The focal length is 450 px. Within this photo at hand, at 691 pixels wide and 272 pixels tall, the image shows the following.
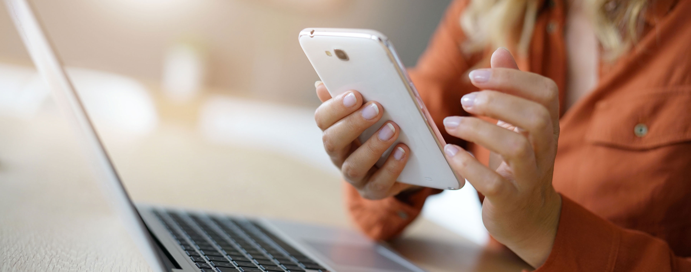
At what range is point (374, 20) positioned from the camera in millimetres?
2404

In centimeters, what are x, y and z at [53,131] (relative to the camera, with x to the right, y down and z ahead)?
(-70, -1, 108)

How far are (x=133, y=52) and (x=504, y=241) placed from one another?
3201mm

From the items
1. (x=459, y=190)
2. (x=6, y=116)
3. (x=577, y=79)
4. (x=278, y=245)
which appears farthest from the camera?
(x=459, y=190)

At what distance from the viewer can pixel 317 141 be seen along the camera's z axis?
175 centimetres

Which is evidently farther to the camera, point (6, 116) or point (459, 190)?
point (459, 190)

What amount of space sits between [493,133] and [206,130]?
1.42 metres

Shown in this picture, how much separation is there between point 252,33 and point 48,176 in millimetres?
2479

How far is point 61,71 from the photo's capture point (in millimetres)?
472

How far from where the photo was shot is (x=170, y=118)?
5.72 ft

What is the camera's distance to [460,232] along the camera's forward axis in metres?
1.27

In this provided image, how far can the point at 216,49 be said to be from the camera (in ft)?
10.1

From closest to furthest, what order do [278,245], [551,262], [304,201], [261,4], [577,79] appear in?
[551,262] < [278,245] < [577,79] < [304,201] < [261,4]

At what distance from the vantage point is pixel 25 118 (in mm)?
1141

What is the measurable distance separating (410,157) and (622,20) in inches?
18.7

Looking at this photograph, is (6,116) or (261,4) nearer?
(6,116)

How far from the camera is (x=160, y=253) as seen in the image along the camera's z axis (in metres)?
0.38

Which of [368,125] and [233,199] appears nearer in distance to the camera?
[368,125]

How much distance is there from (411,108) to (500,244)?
444 mm

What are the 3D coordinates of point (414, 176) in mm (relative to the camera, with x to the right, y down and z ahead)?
(75, 44, 493)

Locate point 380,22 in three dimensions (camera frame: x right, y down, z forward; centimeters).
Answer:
(18, -59, 236)

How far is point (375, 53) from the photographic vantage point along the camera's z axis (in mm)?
369

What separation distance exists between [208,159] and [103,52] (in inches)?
93.7
